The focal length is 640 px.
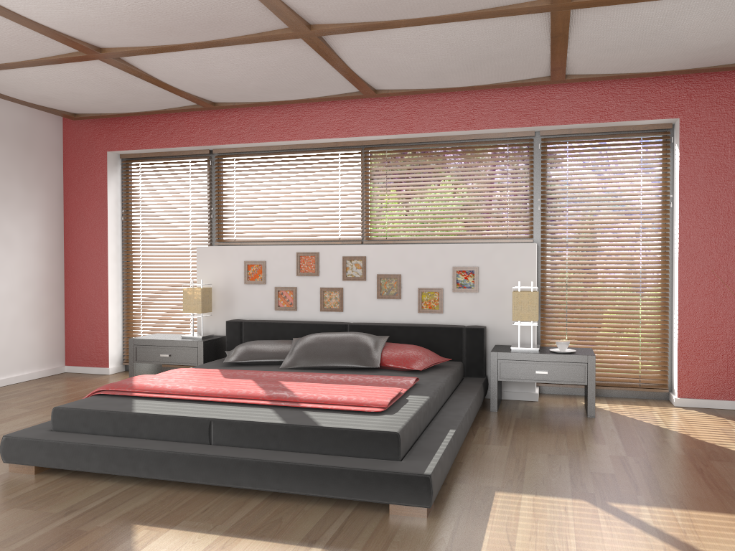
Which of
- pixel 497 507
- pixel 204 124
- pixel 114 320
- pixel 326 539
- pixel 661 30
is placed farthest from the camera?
pixel 114 320

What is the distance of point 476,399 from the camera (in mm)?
4126

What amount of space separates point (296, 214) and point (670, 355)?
3268 millimetres

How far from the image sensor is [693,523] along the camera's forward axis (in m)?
2.56

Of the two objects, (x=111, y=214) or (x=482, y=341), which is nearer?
(x=482, y=341)

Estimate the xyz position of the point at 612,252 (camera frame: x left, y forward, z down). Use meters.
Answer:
(-1.90, 4.94, -0.18)

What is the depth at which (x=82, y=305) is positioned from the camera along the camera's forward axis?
20.0 ft

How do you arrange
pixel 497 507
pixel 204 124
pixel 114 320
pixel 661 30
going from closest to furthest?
pixel 497 507 < pixel 661 30 < pixel 204 124 < pixel 114 320

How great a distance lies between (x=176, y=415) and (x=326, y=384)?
0.86 metres

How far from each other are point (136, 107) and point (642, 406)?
4.64 metres

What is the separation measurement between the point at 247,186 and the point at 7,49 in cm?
228

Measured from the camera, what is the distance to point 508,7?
10.8ft

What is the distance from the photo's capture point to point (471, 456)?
3448mm

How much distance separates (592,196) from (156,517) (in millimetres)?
3865

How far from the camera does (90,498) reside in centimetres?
283

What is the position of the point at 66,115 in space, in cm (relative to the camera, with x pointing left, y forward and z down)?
(266, 563, -142)

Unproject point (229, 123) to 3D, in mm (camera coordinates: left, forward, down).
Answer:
(1220, 5620, -1347)

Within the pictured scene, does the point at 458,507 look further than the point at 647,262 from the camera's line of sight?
No

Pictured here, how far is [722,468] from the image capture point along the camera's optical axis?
3251mm

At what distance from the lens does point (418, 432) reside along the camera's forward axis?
314 cm

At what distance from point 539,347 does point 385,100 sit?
2.33m

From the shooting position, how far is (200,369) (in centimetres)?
422
